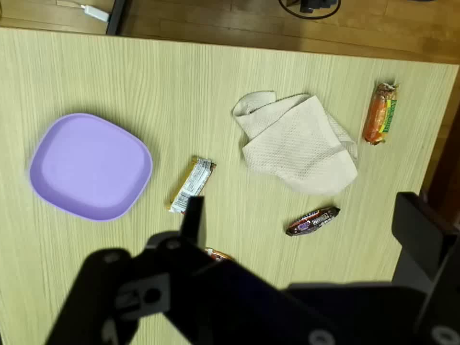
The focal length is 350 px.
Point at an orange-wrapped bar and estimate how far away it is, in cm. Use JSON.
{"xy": [381, 114], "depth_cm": 67.8}
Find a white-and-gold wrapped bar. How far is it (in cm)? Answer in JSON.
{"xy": [192, 185], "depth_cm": 65.6}
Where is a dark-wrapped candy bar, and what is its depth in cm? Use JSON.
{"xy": [312, 220], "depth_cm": 75.9}
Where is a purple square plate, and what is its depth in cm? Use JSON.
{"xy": [91, 167], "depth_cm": 62.9}
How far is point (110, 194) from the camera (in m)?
0.655
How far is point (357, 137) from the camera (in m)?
0.718
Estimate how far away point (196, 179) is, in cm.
65.3
